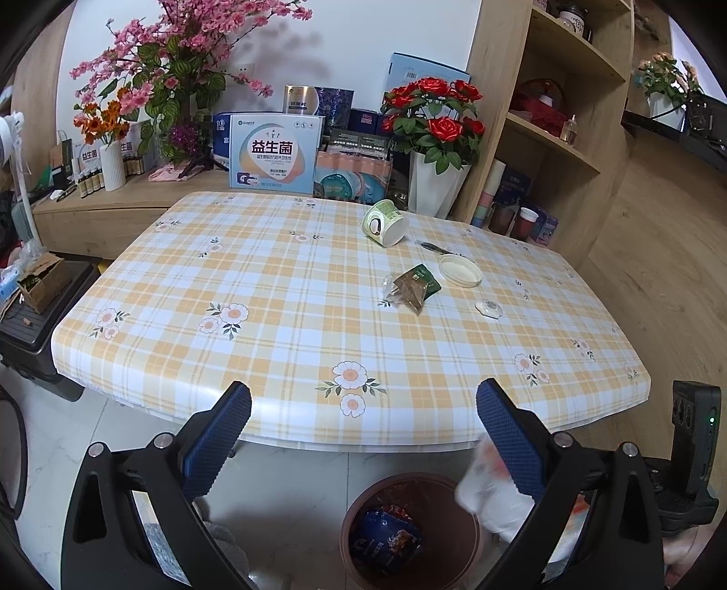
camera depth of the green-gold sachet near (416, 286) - 40.4 cm
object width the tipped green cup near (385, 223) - 7.6 cm
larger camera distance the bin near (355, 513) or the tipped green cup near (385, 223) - the tipped green cup
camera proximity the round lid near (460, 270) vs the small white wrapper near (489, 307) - the small white wrapper
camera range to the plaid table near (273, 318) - 35.1 cm
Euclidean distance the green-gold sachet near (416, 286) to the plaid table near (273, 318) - 20.7 cm
